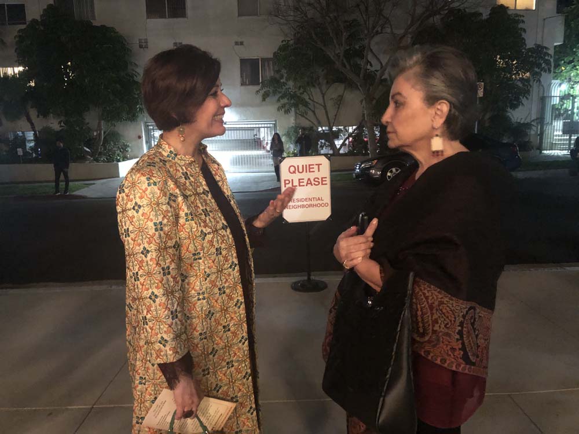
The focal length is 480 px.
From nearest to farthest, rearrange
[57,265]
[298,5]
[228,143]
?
1. [57,265]
2. [298,5]
3. [228,143]

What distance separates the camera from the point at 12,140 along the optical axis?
21.0 m

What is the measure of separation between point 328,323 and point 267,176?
18161 mm

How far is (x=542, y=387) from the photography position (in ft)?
10.9

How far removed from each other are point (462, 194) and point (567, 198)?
11828 mm

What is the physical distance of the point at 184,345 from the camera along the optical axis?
5.87ft

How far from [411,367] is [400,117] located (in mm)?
880

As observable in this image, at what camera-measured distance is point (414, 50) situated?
1741 millimetres

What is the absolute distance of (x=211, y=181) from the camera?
209 centimetres

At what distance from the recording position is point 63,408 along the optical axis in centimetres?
326

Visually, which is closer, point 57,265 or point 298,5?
point 57,265

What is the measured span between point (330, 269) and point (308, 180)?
1931mm

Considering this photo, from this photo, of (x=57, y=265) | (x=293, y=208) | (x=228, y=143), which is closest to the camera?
(x=293, y=208)

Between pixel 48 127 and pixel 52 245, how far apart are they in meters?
14.8

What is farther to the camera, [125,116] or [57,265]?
[125,116]

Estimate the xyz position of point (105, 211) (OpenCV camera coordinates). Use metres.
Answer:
(-4.61, -0.14, 12.02)

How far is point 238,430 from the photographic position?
85.9 inches

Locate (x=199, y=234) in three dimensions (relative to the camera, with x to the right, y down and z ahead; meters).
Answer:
(-0.34, 0.07, 1.83)

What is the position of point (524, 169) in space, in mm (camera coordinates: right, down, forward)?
(8531, -1715, 17484)

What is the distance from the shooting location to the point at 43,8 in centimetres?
2094

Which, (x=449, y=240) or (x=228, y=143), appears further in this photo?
(x=228, y=143)

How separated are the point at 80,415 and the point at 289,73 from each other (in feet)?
58.6

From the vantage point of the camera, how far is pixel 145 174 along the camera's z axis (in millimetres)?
1729
